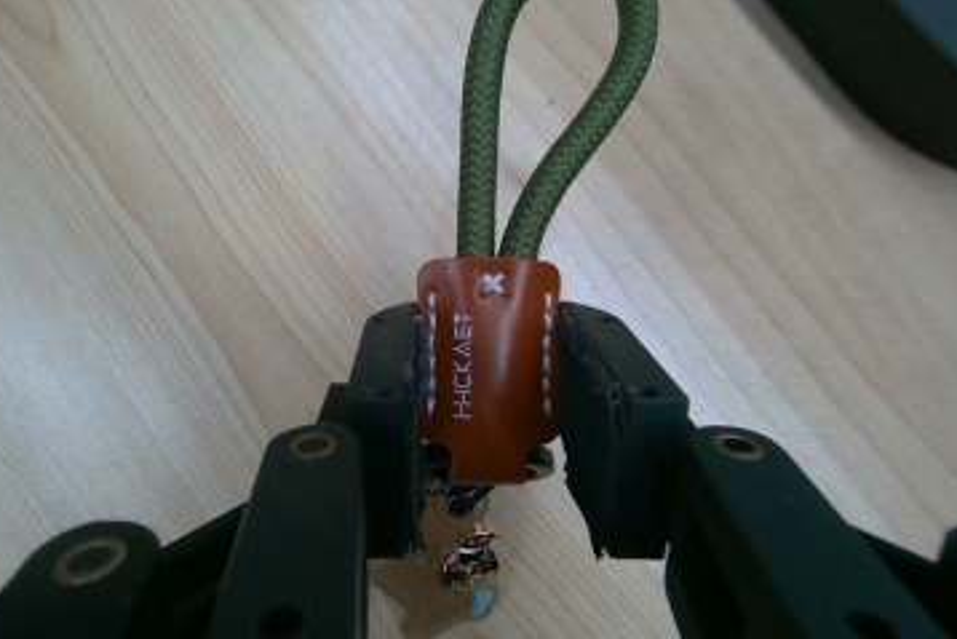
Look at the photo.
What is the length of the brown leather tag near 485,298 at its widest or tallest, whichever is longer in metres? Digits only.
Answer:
0.032
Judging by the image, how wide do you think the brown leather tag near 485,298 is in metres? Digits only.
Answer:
0.019
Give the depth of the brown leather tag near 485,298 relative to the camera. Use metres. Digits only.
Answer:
0.084
